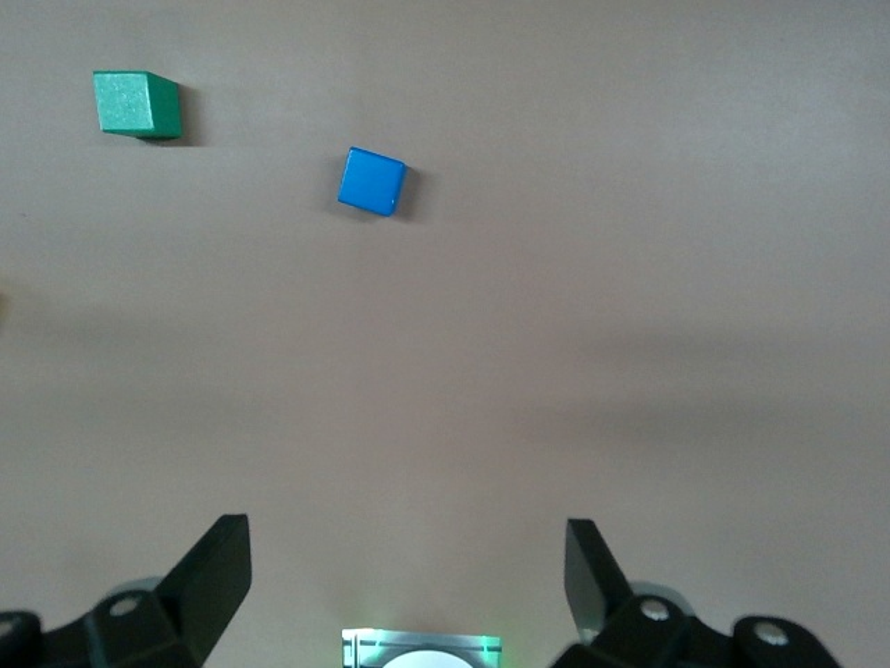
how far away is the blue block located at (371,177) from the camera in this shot About 47.8 cm from the camera.
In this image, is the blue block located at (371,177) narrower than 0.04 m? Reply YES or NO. NO
